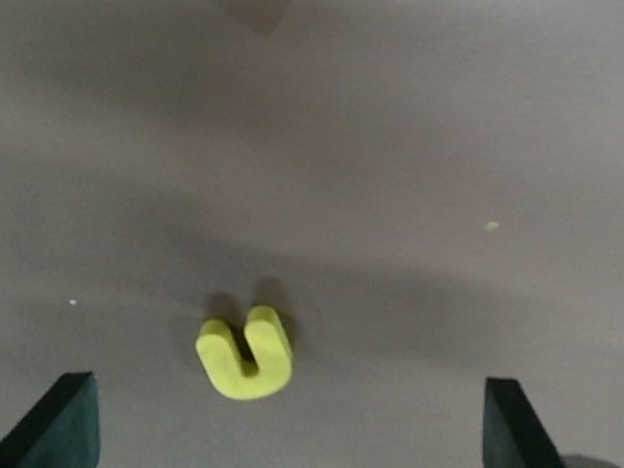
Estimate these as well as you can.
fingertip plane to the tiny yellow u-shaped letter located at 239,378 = 2 centimeters
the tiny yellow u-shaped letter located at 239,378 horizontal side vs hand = left
